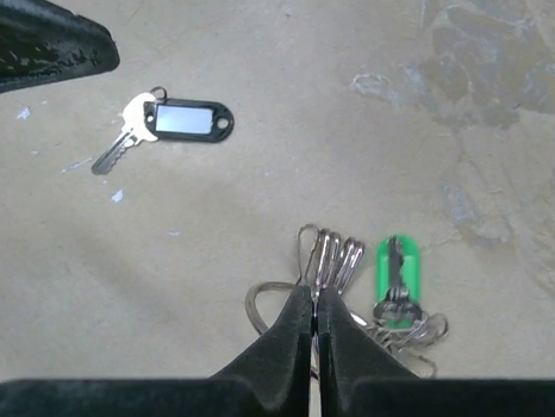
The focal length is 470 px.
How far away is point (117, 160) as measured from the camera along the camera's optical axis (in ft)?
0.88

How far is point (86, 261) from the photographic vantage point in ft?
0.85

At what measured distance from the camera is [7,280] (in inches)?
10.37

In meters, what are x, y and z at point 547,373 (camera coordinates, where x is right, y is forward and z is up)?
(0.142, 0.227, -0.086)

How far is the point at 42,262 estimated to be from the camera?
263 mm

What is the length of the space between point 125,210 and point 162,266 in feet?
0.12

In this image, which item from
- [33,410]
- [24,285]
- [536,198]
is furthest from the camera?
[24,285]

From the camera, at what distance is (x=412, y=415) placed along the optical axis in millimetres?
31

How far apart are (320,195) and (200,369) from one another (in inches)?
4.43

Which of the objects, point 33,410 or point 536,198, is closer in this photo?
point 33,410

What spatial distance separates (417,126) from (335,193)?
58 mm

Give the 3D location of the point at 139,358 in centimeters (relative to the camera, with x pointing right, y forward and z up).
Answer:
(-7.3, 25.0, -8.0)

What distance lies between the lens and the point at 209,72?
0.27 metres

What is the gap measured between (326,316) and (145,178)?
17.9 centimetres

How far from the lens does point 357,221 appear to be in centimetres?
24.9

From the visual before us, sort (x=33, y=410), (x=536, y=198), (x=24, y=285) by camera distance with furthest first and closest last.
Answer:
(x=24, y=285) > (x=536, y=198) > (x=33, y=410)

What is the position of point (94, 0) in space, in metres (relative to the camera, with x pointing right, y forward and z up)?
(-0.103, 0.282, 0.117)

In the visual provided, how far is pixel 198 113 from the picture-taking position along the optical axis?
26.3 centimetres

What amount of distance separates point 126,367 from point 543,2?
304 millimetres

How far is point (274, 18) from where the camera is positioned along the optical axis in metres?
0.27

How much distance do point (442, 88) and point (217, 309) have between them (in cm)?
17.1

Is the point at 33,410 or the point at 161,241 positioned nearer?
the point at 33,410
